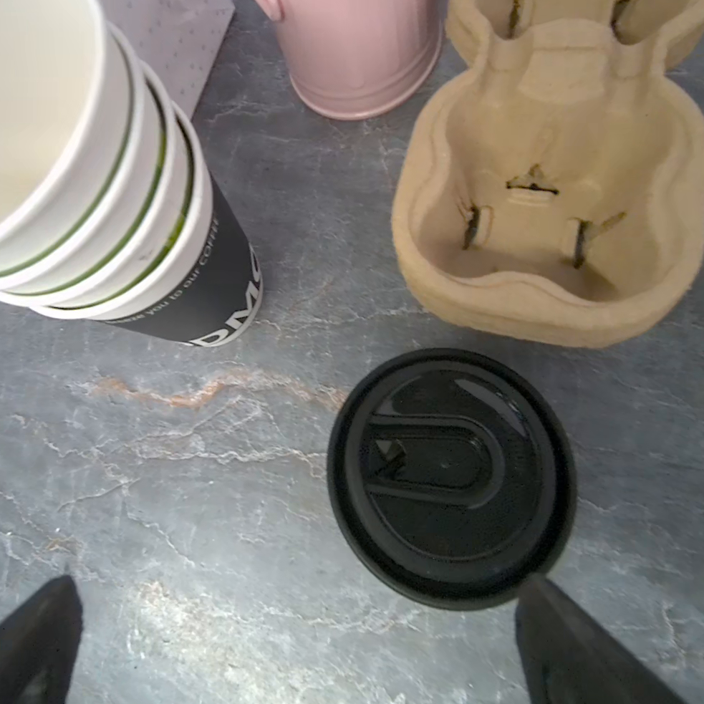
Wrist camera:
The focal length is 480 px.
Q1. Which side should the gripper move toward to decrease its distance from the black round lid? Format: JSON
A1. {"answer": "right"}

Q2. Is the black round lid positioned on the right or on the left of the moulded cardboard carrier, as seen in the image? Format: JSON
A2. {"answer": "left"}

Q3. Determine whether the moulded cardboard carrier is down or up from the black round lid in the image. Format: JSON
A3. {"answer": "up"}

